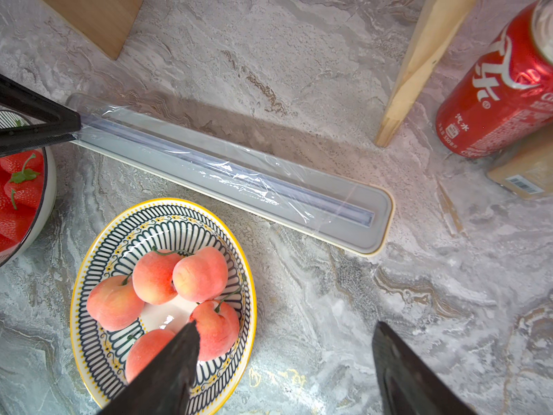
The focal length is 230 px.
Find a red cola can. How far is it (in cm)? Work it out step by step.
Position in the image: (525, 79)
Endpoints: (505, 25), (551, 122)
Span in pixels = √((551 - 505)² + (122 - 25)²) = 107 px
Real span ≈ 6.5 cm
Distance from the camera = focal length × real span / span in pixels = 230 × 6.5 / 107 = 14.0 cm
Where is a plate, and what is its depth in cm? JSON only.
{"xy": [248, 287], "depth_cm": 22.0}
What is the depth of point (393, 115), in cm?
18.6
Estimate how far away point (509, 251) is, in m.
0.212
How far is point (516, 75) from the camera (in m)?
0.137
